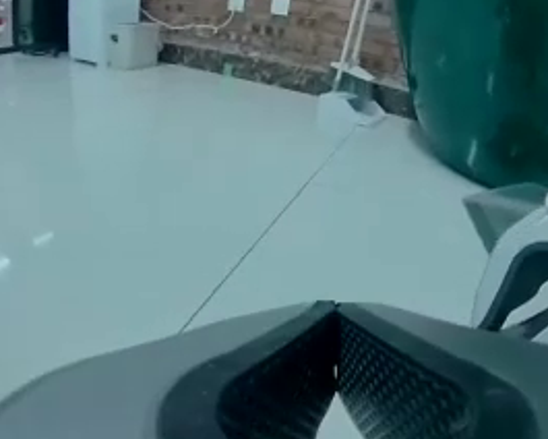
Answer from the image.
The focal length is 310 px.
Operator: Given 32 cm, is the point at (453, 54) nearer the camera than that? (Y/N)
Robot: N
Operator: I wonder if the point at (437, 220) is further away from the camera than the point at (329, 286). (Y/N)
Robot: Y
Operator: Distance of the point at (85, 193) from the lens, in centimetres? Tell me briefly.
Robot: Roughly 56.1 cm.
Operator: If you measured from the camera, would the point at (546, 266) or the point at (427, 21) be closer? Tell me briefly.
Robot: Looks like the point at (546, 266).
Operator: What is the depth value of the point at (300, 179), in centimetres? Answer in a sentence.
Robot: Its depth is about 67.6 cm.
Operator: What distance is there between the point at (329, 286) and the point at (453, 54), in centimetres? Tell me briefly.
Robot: Best guess: 58.9 cm.
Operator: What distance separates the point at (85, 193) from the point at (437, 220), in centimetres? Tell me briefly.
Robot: Roughly 67.8 cm in a straight line.
